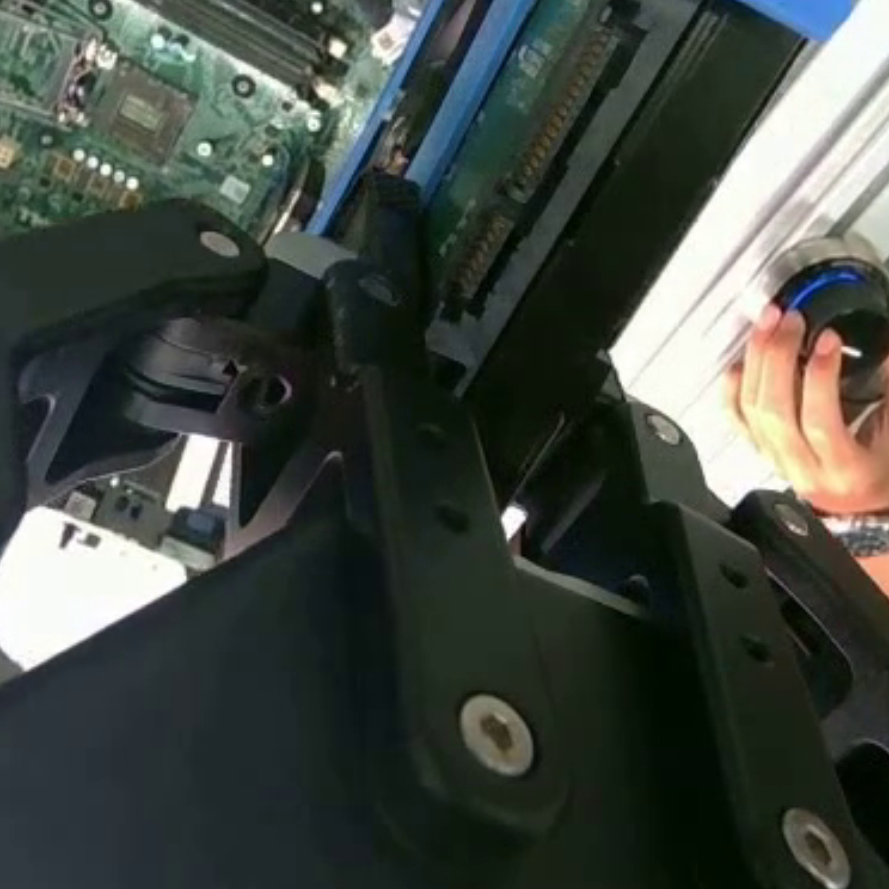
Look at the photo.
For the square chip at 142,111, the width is 41 mm.
